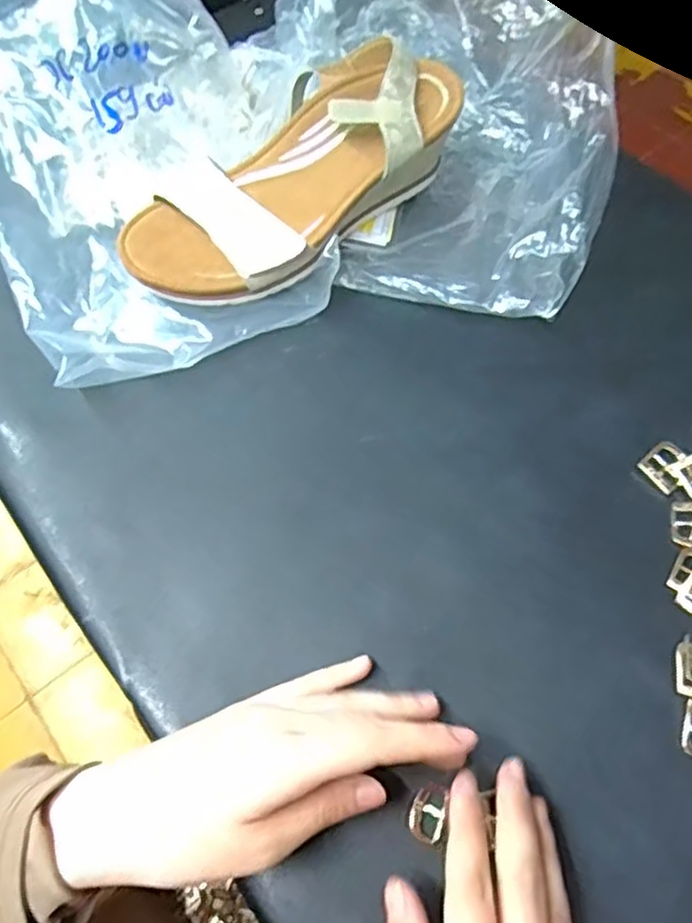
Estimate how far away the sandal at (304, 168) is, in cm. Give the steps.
Endpoints: (148, 287), (450, 68)
Physical span ≈ 24.9 cm
Span in the image = √((450 - 148)² + (287 - 68)²) = 373 px
Focal length ≈ 700 px
Distance from the camera = focal length × physical span / span in the image = 700 × 24.9 / 373 = 46.7 cm
